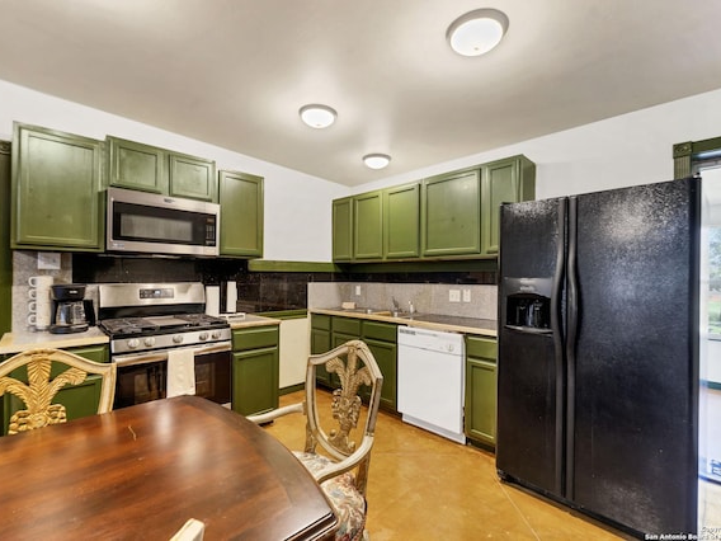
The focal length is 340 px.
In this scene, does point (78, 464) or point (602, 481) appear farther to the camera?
point (602, 481)

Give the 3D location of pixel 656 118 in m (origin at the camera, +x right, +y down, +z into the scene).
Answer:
(2.04, -1.05, 2.46)

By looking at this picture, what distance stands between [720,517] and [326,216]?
3.93 m

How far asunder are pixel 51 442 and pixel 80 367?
1.27ft

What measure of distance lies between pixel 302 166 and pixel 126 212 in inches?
76.0

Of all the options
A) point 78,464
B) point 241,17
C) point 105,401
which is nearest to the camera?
point 78,464

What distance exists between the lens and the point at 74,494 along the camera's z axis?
0.79 m

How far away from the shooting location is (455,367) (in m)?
2.71

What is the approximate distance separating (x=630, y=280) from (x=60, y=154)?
3454 millimetres

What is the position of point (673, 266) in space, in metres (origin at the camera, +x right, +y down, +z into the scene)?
(1.46, -0.02, 1.67)

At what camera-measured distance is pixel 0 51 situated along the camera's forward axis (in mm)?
1893

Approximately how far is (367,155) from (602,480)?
9.56ft

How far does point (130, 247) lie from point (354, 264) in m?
2.53

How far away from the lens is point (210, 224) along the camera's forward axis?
2799 millimetres

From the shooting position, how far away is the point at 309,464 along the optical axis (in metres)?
1.47

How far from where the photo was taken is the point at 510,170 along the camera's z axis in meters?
2.79

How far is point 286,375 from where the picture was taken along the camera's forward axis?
375cm

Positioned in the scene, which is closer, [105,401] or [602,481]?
[105,401]

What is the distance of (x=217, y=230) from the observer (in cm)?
282

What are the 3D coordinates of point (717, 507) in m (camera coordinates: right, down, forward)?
(2.04, 1.36, 2.06)

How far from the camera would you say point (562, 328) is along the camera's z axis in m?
1.97

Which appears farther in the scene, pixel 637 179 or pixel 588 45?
pixel 637 179

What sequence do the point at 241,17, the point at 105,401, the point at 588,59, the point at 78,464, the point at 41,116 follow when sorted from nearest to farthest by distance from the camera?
the point at 78,464, the point at 105,401, the point at 241,17, the point at 588,59, the point at 41,116
